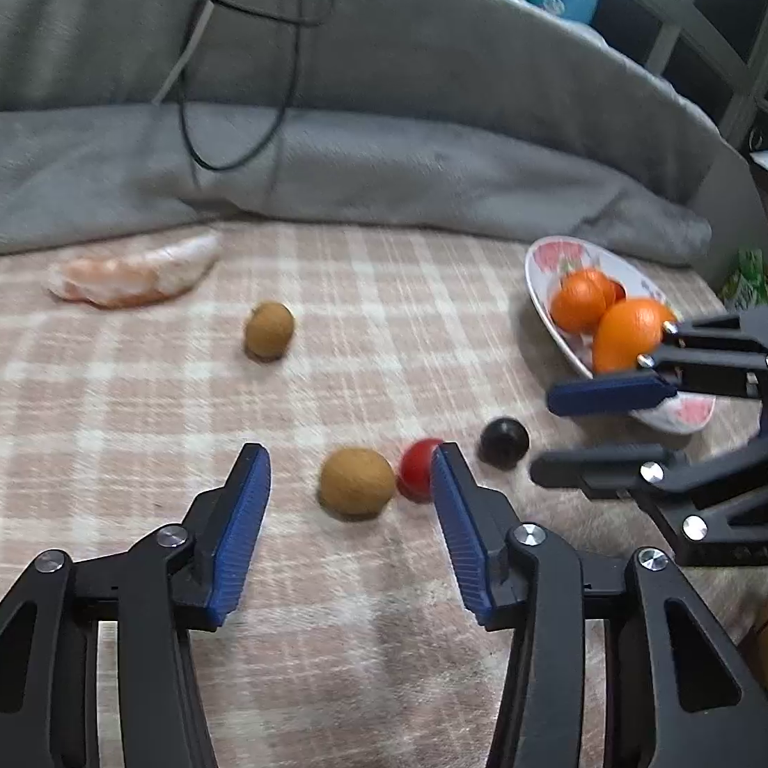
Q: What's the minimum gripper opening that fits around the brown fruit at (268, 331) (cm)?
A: The real width of the brown fruit at (268, 331) is roughly 2.3 cm.
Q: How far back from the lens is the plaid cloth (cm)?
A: From the look of it, the plaid cloth is 15.0 cm from the camera.
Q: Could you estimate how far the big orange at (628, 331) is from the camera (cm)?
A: Along the camera's viewing axis, the big orange at (628, 331) is 20.3 cm out.
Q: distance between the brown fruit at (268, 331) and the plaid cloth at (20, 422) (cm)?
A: distance from the brown fruit at (268, 331) to the plaid cloth at (20, 422) is roughly 12.9 cm
